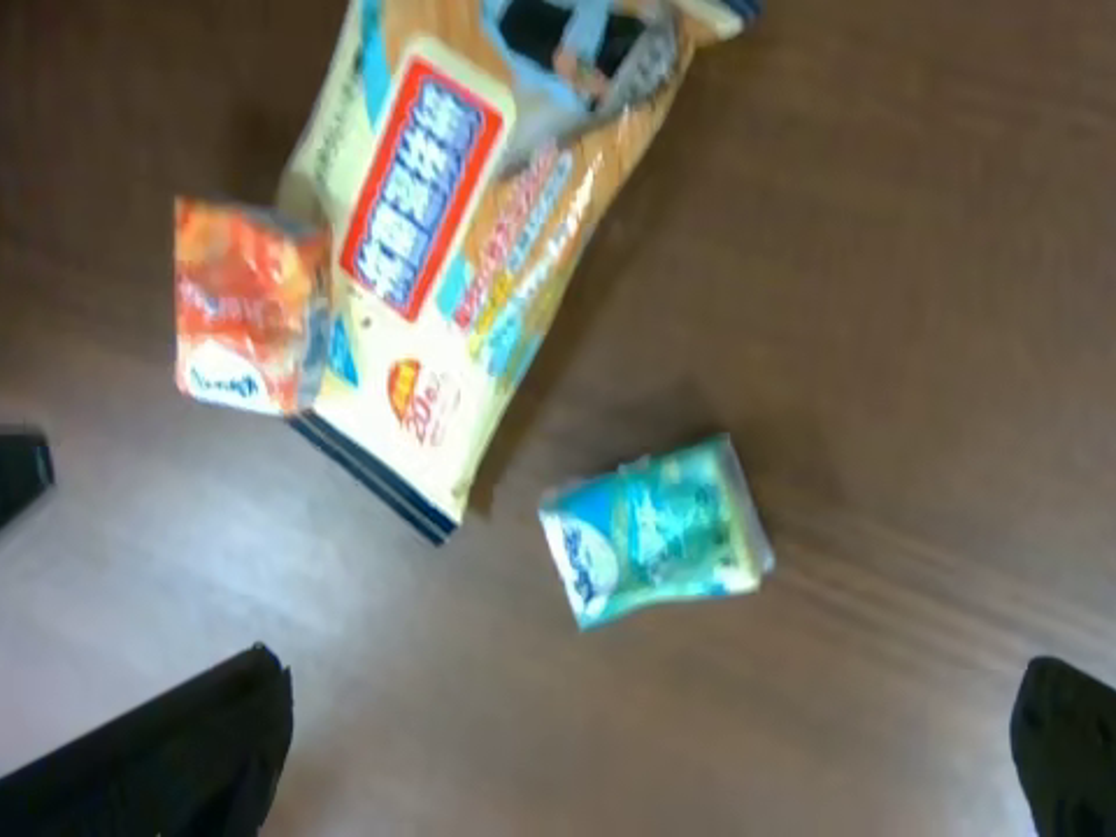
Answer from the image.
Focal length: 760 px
- What's the end-to-end length of the teal packet at x=656, y=533?
- 0.075 metres
- How much jaw opening does the teal packet at x=656, y=533 require?
- 0.051 metres
- Estimate the camera's range to the teal packet at x=656, y=533.
- 0.262 metres
